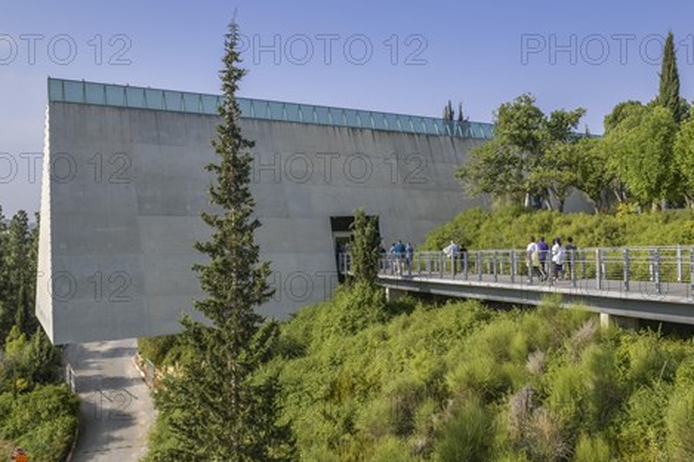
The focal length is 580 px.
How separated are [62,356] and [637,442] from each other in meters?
33.9

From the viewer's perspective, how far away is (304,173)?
1193 inches

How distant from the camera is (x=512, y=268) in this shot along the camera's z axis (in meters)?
16.8

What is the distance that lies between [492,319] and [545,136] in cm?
1574

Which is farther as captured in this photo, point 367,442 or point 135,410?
point 135,410

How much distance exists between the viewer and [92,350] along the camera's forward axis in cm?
3650

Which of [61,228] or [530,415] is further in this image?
[61,228]

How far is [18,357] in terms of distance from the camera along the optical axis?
27.1 m

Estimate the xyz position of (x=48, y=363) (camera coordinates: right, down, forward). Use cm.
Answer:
(-1372, 607, 2747)

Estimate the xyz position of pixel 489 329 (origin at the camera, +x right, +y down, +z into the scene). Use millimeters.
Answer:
(3609, 2488, 14646)

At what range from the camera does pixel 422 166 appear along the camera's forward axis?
111 ft

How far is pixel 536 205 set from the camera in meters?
33.9

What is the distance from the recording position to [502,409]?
439 inches

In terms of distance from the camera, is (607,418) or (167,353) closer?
(607,418)

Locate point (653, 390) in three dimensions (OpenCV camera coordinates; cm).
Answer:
(519, 269, 971)

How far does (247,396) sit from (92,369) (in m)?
23.8

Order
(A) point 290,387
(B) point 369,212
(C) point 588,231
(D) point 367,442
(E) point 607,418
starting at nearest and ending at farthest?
(E) point 607,418
(D) point 367,442
(A) point 290,387
(C) point 588,231
(B) point 369,212

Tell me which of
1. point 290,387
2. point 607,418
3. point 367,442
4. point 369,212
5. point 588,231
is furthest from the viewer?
point 369,212

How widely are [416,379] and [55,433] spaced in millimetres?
15425

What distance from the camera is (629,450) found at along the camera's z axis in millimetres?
8923

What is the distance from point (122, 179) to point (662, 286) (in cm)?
2177

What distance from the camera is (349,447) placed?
12.5 meters

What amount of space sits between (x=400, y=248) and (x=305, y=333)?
5266mm
